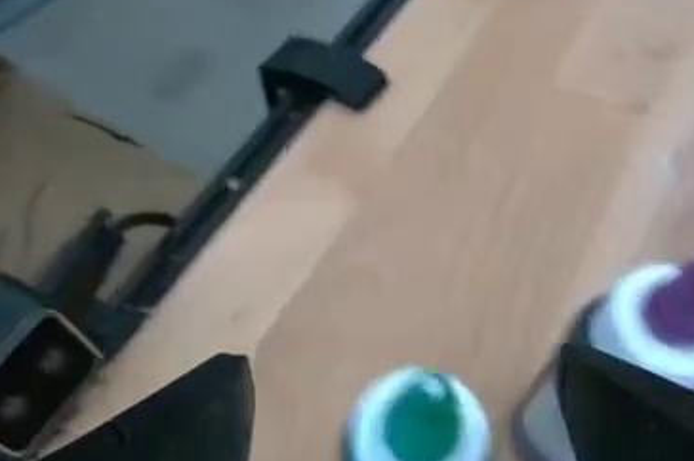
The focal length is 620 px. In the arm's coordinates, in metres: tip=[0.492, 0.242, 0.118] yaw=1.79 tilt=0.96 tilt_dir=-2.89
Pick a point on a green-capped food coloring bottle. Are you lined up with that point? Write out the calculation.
Green-capped food coloring bottle: pixel (414, 450)
Spot straight below the gripper: (413, 371)
Error right in the image ≈ 0.000 m
Error up in the image ≈ -0.011 m
Image right, in the arm's axes = (cos(yaw), sin(yaw)) = (cos(1.79), sin(1.79)) = (-0.217, 0.976)
Image up, in the arm's axes = (-sin(yaw), cos(yaw)) = (-0.976, -0.217)
Move = error right × image right + error up × image up = 0.000 × (-0.217, 0.976) + (-0.011) × (-0.976, -0.217) = (0.011, 0.002) m
Target = tip + move = (0.492, 0.242) + (0.011, 0.002) = (0.503, 0.244) m
Distance to move = √(0.011² + 0.002²) = 0.011 m
Lined up (within 0.02 m)? 0.011 < 0.02, so yes
